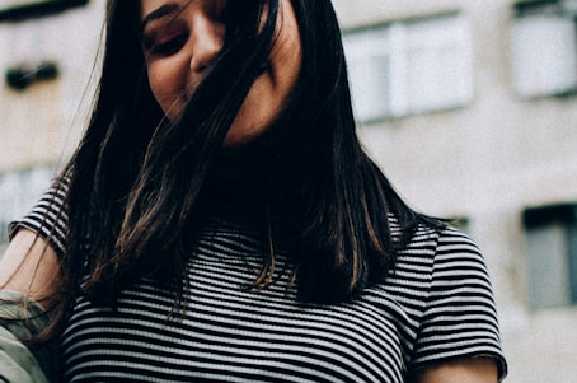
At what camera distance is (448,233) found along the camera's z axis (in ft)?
7.94

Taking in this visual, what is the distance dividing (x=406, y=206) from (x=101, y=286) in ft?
1.87

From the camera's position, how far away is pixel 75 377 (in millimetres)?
2113

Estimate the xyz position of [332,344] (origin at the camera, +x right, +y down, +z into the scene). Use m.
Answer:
(0.06, 0.21, 2.12)

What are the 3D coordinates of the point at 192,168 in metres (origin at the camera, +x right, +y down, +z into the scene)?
(-0.14, -0.03, 2.25)

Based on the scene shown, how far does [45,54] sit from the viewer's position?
897 inches

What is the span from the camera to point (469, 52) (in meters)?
19.5

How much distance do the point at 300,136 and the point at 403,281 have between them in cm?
27

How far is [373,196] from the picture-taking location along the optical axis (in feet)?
7.98

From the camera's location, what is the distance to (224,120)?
223 centimetres

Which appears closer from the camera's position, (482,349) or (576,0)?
(482,349)

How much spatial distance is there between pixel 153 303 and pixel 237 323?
122 millimetres

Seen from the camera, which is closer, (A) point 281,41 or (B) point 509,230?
(A) point 281,41

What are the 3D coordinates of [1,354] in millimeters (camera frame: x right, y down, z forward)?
(-372, 211, 1969)

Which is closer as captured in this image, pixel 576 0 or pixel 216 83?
pixel 216 83

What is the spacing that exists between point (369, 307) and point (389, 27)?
18.0 m

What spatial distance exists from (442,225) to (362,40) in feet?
58.5

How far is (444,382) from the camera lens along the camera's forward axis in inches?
89.4

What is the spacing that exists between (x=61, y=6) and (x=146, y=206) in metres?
21.3

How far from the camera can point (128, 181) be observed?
7.75 ft

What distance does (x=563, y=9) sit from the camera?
19.5 meters
